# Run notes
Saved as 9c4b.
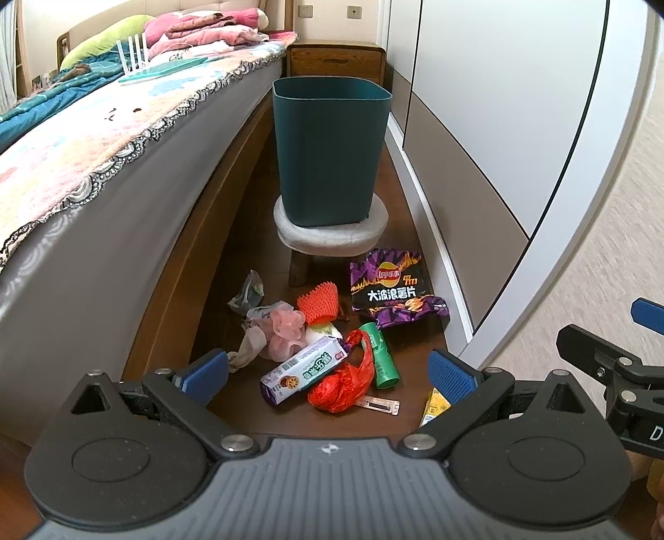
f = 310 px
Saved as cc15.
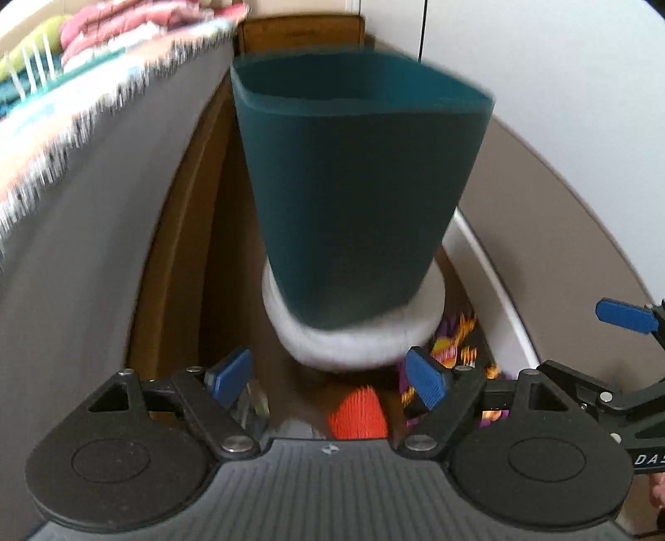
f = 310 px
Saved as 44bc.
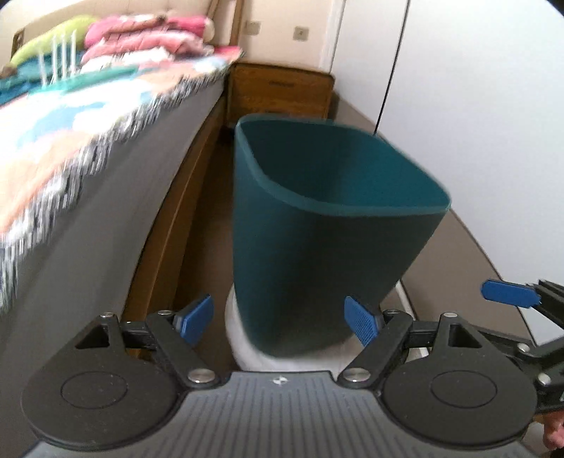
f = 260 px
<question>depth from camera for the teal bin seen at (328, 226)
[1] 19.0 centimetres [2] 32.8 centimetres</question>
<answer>1</answer>
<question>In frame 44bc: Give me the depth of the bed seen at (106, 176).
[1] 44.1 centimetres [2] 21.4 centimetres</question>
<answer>2</answer>
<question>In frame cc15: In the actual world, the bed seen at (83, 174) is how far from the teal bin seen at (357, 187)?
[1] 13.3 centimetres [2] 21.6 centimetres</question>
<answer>2</answer>
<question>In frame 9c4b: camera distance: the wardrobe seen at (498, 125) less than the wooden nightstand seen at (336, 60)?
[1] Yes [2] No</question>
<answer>1</answer>
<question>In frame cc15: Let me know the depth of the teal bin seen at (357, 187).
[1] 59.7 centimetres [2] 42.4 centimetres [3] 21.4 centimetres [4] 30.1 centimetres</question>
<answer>3</answer>
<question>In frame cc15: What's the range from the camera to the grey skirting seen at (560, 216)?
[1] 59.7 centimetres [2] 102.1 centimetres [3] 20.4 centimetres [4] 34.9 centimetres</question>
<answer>4</answer>
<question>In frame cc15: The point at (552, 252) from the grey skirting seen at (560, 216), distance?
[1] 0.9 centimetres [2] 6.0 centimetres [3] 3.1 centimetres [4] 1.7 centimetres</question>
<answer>2</answer>
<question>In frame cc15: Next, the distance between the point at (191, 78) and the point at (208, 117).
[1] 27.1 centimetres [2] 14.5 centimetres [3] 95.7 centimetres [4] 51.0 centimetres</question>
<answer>2</answer>
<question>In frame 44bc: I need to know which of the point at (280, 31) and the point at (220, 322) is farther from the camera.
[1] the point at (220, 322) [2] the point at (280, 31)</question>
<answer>2</answer>
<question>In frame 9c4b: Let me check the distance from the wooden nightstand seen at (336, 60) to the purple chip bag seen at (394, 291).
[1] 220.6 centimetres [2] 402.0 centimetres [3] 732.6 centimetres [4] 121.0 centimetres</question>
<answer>4</answer>
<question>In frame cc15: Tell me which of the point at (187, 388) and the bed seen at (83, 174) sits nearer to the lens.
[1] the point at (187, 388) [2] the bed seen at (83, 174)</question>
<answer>1</answer>
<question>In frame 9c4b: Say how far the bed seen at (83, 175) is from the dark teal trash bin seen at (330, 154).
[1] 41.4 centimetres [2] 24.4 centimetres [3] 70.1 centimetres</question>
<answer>1</answer>
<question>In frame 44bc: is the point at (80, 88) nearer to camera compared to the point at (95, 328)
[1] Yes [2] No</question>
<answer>2</answer>
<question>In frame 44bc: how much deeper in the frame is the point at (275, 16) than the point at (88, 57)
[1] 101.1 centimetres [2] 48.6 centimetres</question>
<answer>2</answer>
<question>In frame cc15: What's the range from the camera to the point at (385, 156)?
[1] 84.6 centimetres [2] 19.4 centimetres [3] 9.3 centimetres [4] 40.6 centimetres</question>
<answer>2</answer>
